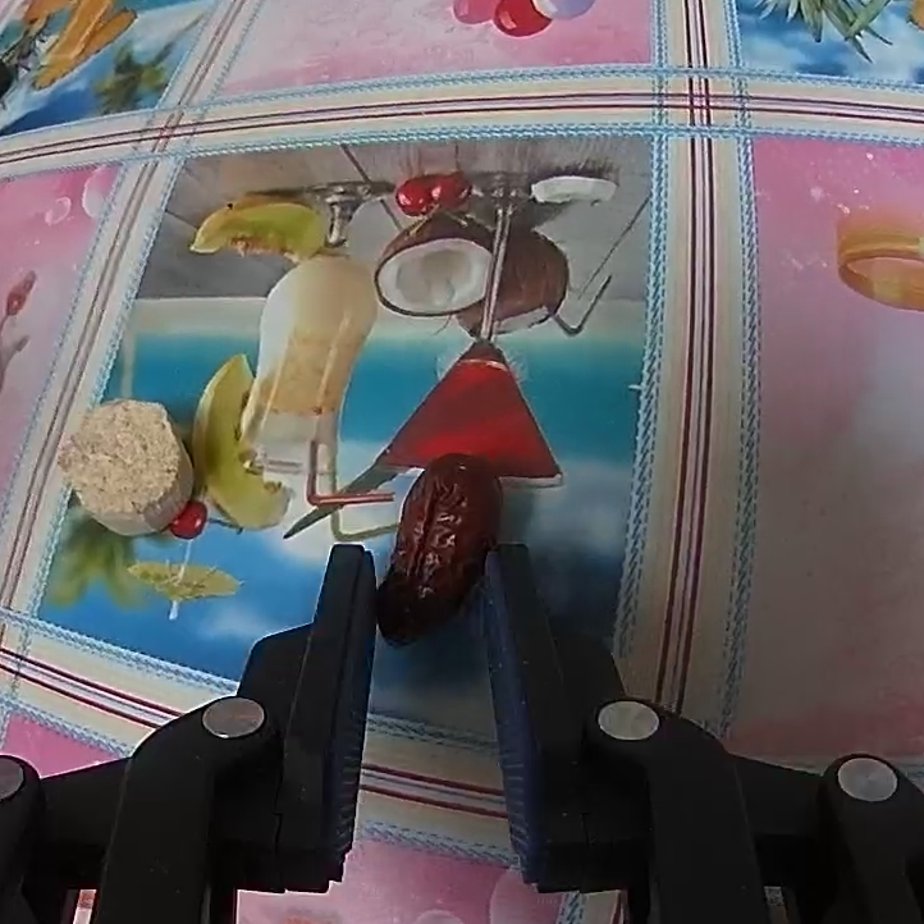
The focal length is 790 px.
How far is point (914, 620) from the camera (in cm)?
11.1
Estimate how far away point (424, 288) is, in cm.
16.7
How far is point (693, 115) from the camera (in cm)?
16.8
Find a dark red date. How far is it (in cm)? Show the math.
Position in the image: (451, 507)
Endpoints: (415, 640), (468, 457)
Apparent size = √((468 − 415)² + (640 − 457)²) = 191 px
True size ≈ 3.2 cm
Distance from the camera = focal length × true size ÷ apparent size = 790 × 3.2 ÷ 191 = 13.2 cm
